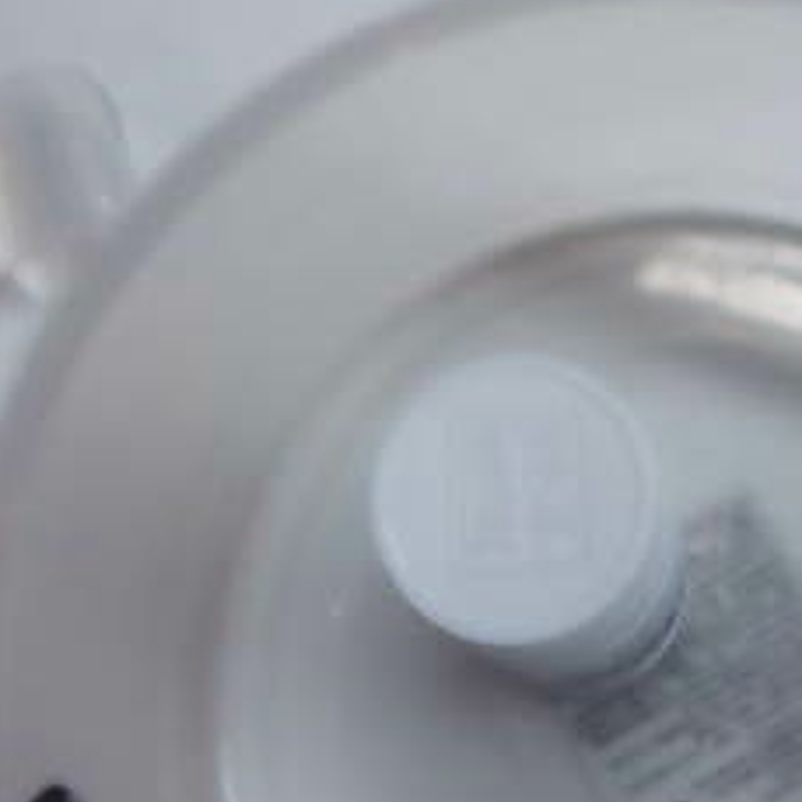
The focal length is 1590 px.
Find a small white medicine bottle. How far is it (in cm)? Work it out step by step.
Pixel: (548, 530)
Opposite edges: (394, 585), (656, 469)
Apparent span = √((656 − 394)² + (585 − 469)²) = 287 px
Physical span ≈ 3.1 cm
Depth = focal length × physical span ÷ apparent span = 1590 × 3.1 ÷ 287 = 17.2 cm
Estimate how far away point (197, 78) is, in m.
0.27
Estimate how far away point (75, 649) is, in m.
0.24
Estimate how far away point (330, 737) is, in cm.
22.7
